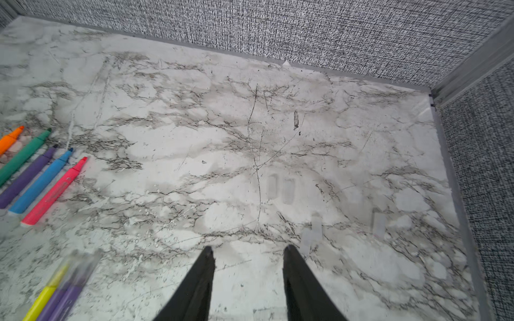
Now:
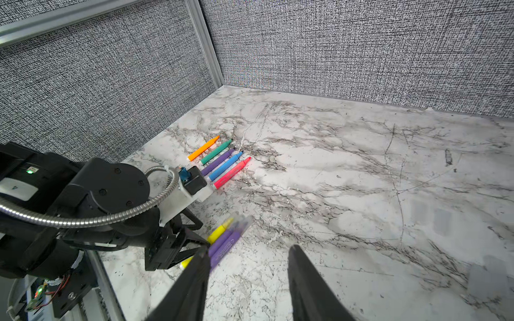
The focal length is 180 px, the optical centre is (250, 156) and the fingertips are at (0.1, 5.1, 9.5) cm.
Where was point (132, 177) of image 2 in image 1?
out of view
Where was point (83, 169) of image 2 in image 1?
out of view
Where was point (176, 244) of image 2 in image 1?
out of view
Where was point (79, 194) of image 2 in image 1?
out of view
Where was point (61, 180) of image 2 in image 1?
out of view
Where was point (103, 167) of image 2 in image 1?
out of view
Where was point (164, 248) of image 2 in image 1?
out of view
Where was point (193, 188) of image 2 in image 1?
out of view
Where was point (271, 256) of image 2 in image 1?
[129, 294]
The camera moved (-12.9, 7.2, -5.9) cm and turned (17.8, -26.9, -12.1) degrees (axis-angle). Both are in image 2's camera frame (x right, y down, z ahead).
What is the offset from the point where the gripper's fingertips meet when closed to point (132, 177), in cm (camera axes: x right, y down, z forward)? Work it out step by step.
Match in image 1: out of view, so can't triangulate
Depth by eye: about 21.0 cm
Right of the camera: about -13.7 cm
Down from the camera: about 2.3 cm
From the fingertips = (right, down, depth) - fingertips = (-13.7, 2.3, 21.0) - (0.1, 5.1, 9.5) = (-13.8, -2.8, 11.5) cm
Between the fingers? no
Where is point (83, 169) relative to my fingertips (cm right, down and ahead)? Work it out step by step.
Match in image 1: out of view, so can't triangulate
Depth by eye: about 17.9 cm
Right of the camera = (x - centre x) * depth / focal length = (83 - 250) * 17.9 / 180 = -16.6 cm
Down from the camera = (y - centre y) * depth / focal length = (169 - 156) * 17.9 / 180 = 1.3 cm
From the fingertips = (right, down, depth) - fingertips = (-16.6, 1.3, 17.9) - (0.1, 5.1, 9.5) = (-16.7, -3.8, 8.4) cm
Between the fingers? no
